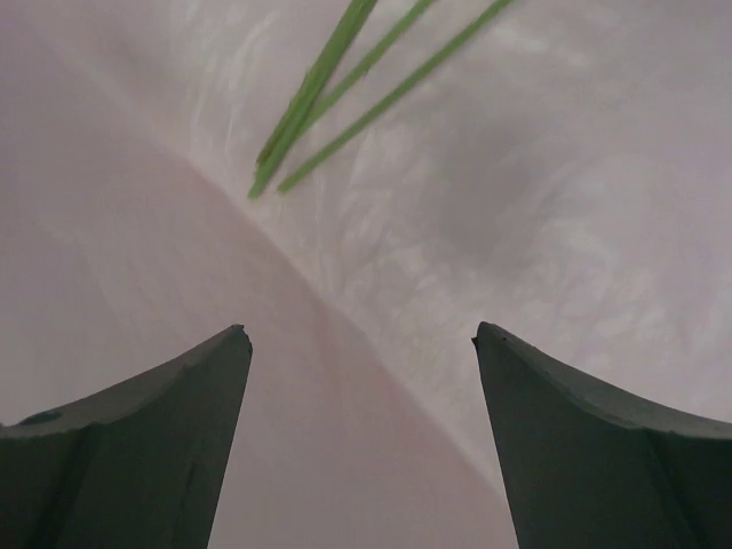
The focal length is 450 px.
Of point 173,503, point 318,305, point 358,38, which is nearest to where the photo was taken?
point 173,503

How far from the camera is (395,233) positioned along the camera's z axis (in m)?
0.264

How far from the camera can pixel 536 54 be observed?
0.230 m

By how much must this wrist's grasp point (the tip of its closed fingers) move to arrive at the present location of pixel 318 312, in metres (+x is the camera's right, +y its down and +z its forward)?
(-0.030, 0.003, 0.137)

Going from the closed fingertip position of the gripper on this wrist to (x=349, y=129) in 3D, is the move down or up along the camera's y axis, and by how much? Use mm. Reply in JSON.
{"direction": "up", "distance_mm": 106}

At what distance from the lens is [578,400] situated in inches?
3.24

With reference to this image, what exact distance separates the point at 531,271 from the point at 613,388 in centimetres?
16.9

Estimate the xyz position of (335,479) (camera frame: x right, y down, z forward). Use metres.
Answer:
(-0.022, 0.138, 0.307)

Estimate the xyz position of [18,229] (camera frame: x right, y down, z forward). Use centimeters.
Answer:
(-26.2, -3.9, 33.2)

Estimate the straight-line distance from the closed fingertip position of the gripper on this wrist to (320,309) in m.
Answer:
0.139

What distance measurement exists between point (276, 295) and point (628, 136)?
0.222 meters

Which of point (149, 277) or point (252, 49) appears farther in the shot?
point (149, 277)

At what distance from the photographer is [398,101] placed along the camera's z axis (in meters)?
0.250

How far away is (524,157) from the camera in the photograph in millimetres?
241

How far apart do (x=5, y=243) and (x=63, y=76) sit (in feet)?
0.448

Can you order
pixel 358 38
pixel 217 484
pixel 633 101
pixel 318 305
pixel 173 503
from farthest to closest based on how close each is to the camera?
pixel 318 305 → pixel 358 38 → pixel 633 101 → pixel 217 484 → pixel 173 503

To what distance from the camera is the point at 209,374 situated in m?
0.111

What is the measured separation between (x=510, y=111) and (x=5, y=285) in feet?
1.274

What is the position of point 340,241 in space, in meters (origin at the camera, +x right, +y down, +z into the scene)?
(-0.017, -0.024, 0.273)

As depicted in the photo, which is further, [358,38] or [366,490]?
[366,490]

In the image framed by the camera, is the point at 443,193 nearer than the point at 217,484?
No

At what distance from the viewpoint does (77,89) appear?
299 mm

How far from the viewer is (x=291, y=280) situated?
0.945 ft

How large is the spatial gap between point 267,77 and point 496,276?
0.181 meters

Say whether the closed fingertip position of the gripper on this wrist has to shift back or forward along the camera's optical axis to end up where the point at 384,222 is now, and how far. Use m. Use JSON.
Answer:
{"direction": "forward", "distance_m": 0.115}

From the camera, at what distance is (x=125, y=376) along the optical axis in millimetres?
331

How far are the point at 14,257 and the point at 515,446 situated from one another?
1.269ft
